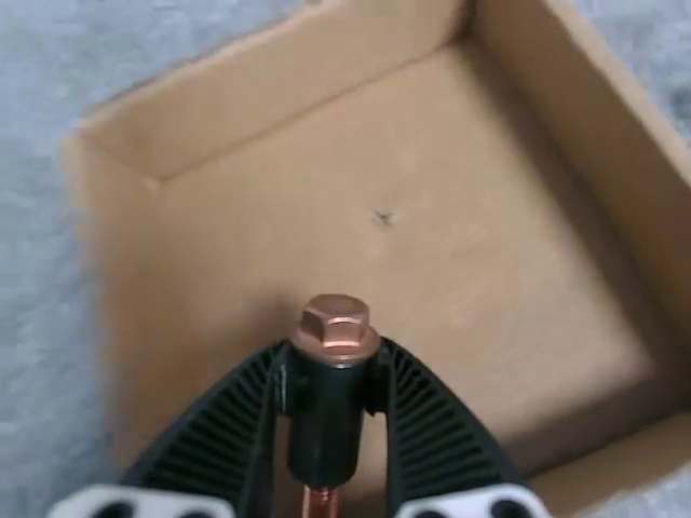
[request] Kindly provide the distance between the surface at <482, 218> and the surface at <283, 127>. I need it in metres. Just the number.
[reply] 0.086
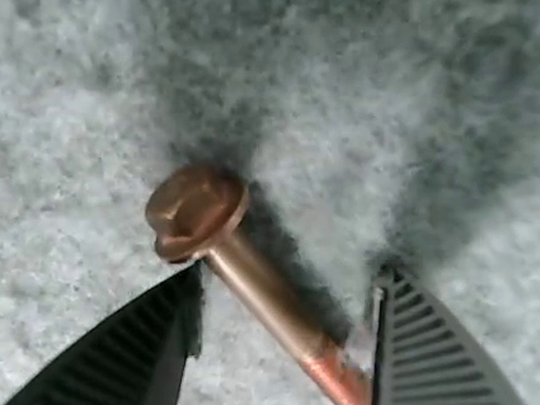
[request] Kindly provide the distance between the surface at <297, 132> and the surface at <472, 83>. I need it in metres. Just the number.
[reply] 0.031
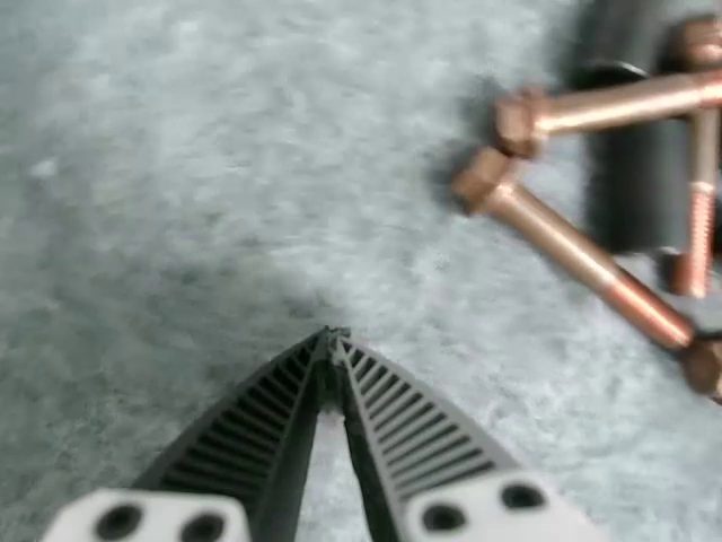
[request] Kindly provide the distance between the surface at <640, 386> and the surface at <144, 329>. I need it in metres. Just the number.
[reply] 0.128
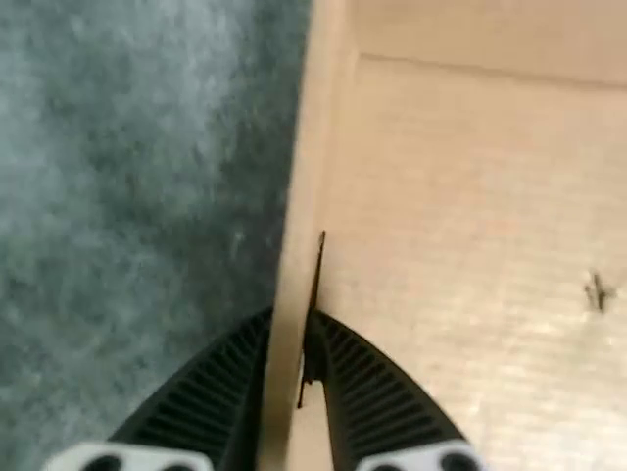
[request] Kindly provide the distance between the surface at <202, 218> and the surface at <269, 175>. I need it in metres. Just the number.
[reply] 0.022
